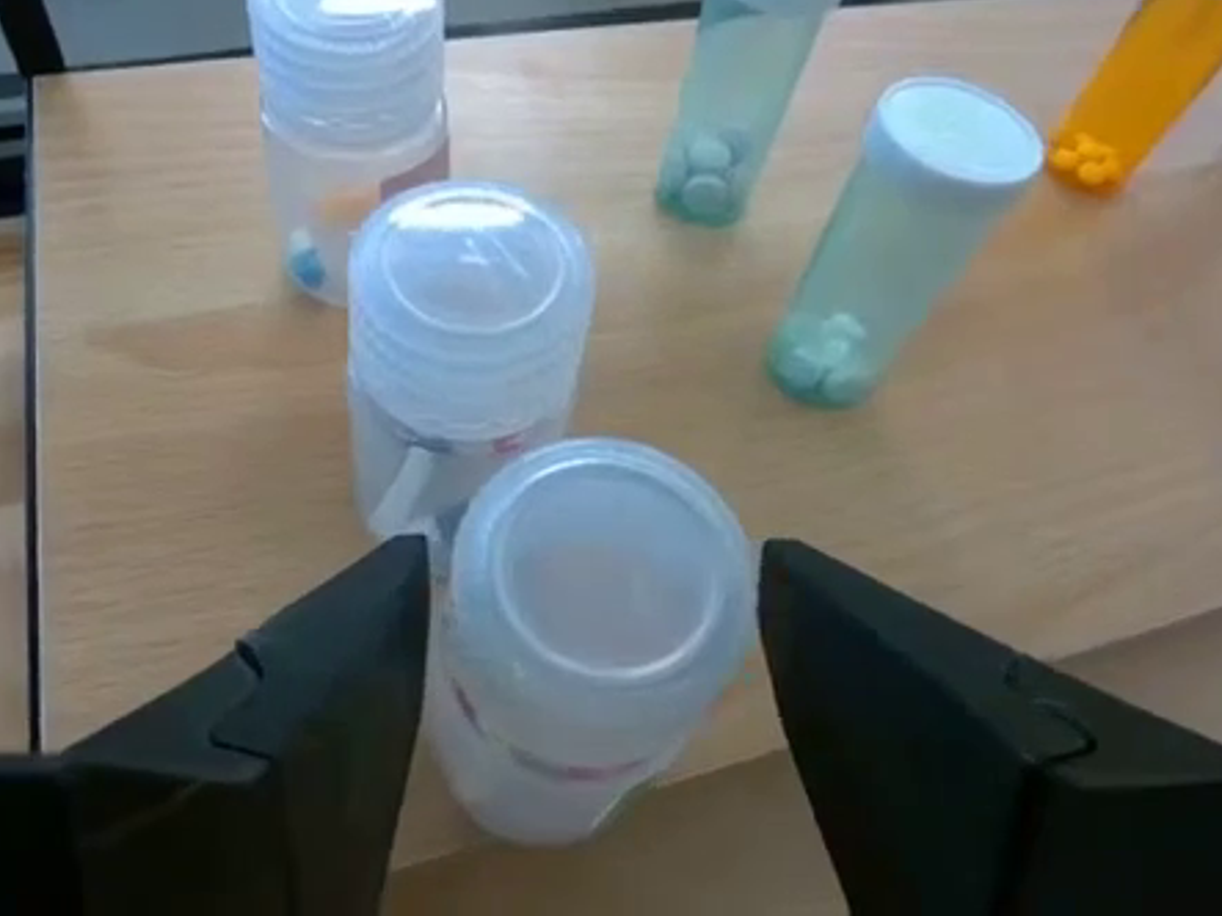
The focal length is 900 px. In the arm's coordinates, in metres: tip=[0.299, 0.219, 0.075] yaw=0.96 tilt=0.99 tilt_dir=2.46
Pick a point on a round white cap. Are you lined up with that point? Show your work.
Round white cap: at (950, 139)
Going straight down, the gripper lands at: (612, 582)
Gap right in the picture ≈ 0.053 m
Gap up in the picture ≈ 0.069 m
Picture right, in the arm's axes = (cos(yaw), sin(yaw)) = (cos(0.96), sin(0.96)) = (0.574, 0.819)
Picture up, in the arm's axes = (-sin(yaw), cos(yaw)) = (-0.819, 0.574)
Move = gap right * picture right + gap up * picture up = 0.053 * (0.574, 0.819) + 0.069 * (-0.819, 0.574) = (-0.026, 0.083) m
Target = tip + move = (0.299, 0.219) + (-0.026, 0.083) = (0.273, 0.302) m
Length of the move = sqrt((-0.026)^2 + 0.083^2) = 0.087 m
Lined up (within 0.02 m)? 0.087 >= 0.02, so no
